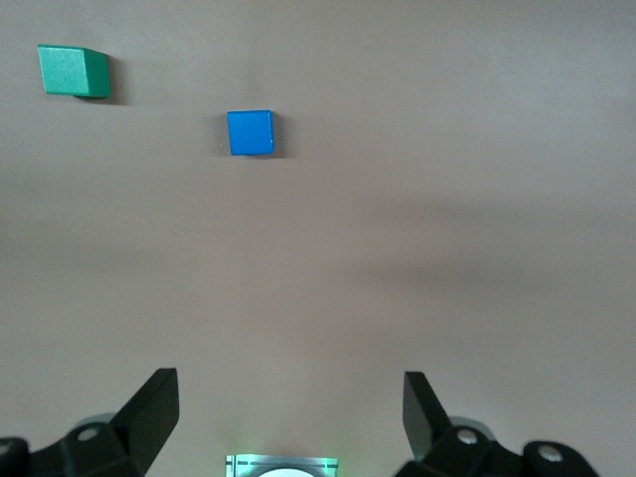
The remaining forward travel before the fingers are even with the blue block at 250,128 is 0.300 m.
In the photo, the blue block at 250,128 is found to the left of the gripper.
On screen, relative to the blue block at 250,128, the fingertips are lower.
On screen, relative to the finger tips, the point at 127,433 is lower.
